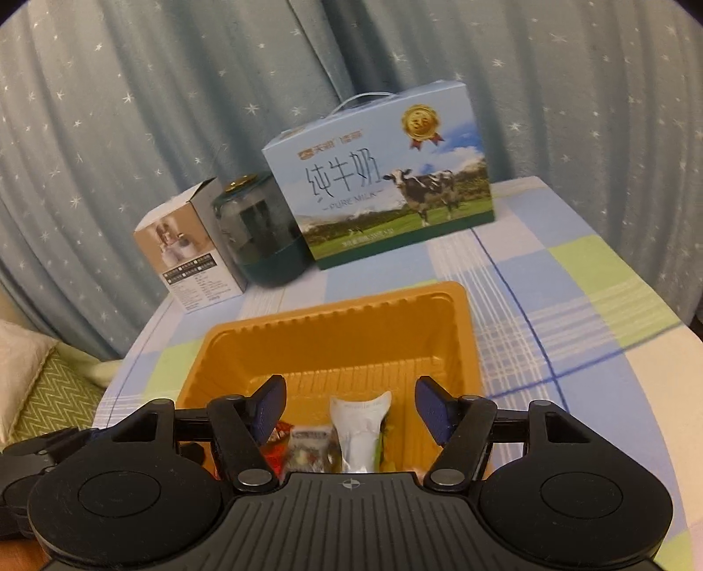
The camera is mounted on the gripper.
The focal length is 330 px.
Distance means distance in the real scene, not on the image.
The estimated distance from the point at <438, 415> to the point at <557, 290> is 28.0 centimeters.
The point at <223, 220> and the point at <165, 445> sit about 42.4 centimeters from each other.
The depth of the point at <448, 421> is 9.4 centimeters.
Depth-wise, of the point at <223, 220> and the point at <165, 445>, the nearer is the point at <165, 445>.
Looking at the point at <557, 290> and the point at <198, 247>, the camera sits closer to the point at <557, 290>.
Looking through the camera, the point at <438, 415> is about 10.2 centimeters away.
From the lens, the point at <527, 204> is about 44.1 centimeters away.
